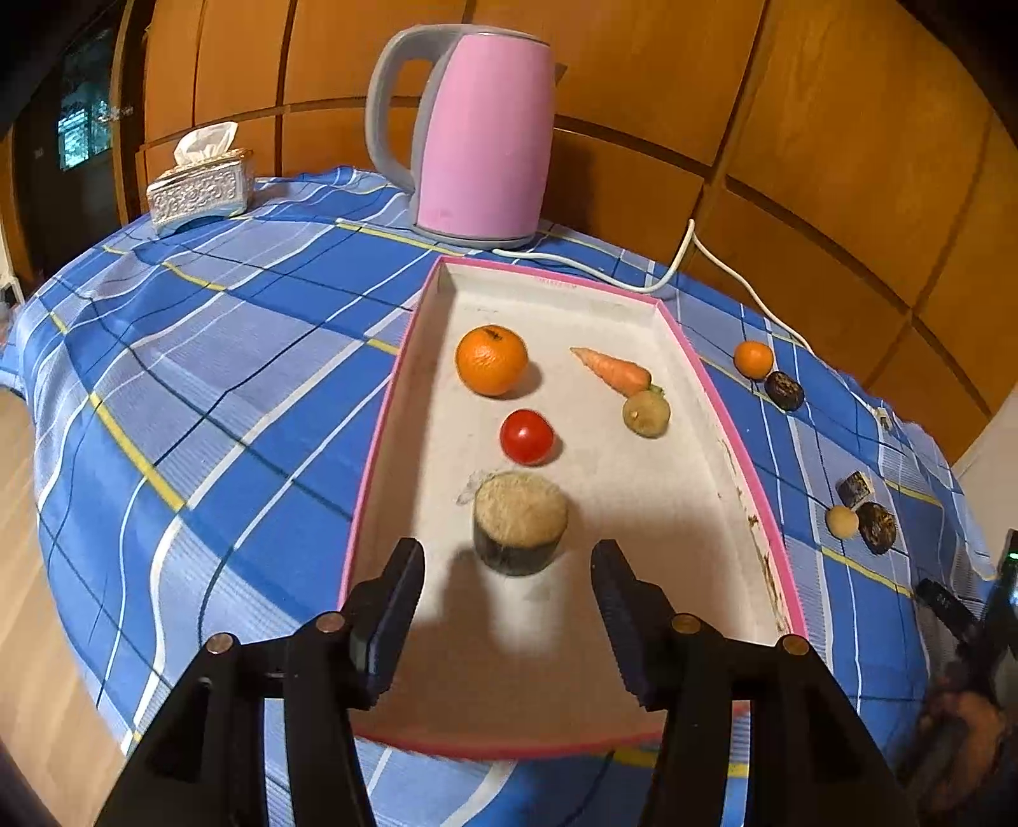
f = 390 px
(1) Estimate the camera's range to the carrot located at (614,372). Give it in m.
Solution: Approximately 0.242 metres.
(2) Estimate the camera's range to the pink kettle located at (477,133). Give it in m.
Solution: Approximately 0.274 metres.
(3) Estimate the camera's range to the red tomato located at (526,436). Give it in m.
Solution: Approximately 0.179 metres.
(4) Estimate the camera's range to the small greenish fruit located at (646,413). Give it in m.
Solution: Approximately 0.212 metres.
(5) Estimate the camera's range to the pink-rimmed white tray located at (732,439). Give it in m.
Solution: Approximately 0.202 metres.
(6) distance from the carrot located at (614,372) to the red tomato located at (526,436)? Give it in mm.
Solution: About 97 millimetres apart.
